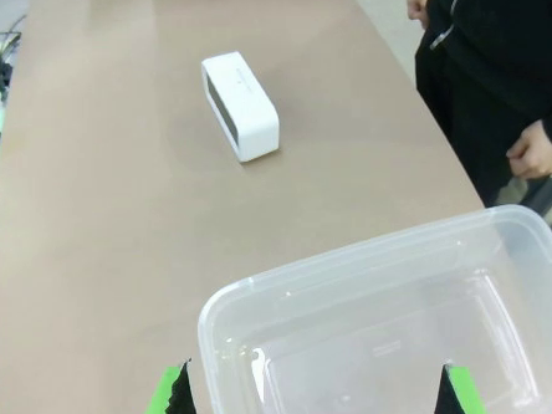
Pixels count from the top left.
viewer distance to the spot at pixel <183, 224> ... 0.494 meters
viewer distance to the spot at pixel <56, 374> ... 0.408 meters
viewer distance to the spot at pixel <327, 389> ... 0.396 meters
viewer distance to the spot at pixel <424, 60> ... 0.766 meters
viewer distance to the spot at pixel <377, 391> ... 0.394 meters
